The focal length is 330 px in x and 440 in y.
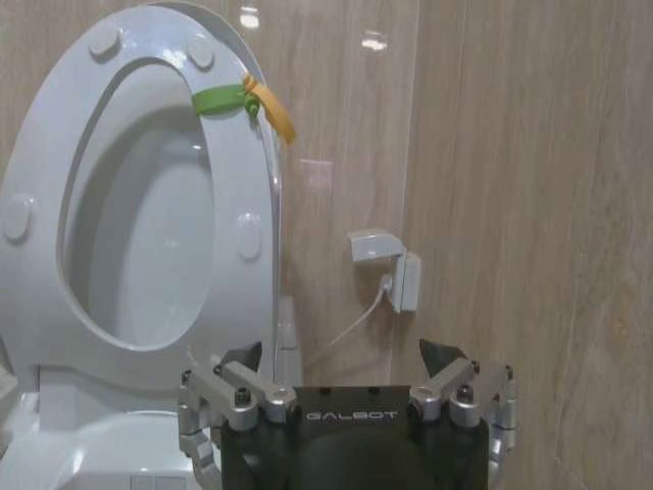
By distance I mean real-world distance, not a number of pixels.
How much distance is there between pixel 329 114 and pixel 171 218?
432 millimetres

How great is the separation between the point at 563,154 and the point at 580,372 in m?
0.183

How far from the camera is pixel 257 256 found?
42.7 cm

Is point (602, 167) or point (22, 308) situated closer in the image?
point (602, 167)

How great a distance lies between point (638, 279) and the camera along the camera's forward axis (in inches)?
11.46

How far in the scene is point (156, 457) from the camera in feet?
1.451

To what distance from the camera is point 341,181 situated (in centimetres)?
82.3

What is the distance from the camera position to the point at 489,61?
548 mm

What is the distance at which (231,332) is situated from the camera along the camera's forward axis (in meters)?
0.429

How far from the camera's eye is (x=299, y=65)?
80.4 centimetres

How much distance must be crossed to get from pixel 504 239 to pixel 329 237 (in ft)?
1.442

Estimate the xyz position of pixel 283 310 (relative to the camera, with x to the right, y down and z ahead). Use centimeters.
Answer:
(-9.7, 8.9, 68.9)

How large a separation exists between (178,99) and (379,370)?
661mm

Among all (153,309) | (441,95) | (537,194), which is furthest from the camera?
(441,95)

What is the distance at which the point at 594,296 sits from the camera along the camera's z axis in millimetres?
333

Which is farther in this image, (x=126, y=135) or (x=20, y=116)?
(x=20, y=116)

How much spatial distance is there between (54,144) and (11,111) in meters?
0.521

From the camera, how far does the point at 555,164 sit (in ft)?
1.288

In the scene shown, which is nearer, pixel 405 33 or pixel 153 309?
pixel 153 309

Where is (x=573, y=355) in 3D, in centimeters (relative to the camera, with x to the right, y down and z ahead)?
(26.2, 8.2, 35.5)

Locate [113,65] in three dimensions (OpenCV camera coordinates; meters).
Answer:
(-0.302, -0.196, 0.458)

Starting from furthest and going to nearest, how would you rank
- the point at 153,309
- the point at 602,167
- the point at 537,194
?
the point at 153,309
the point at 537,194
the point at 602,167

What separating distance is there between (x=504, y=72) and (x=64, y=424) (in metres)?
0.750
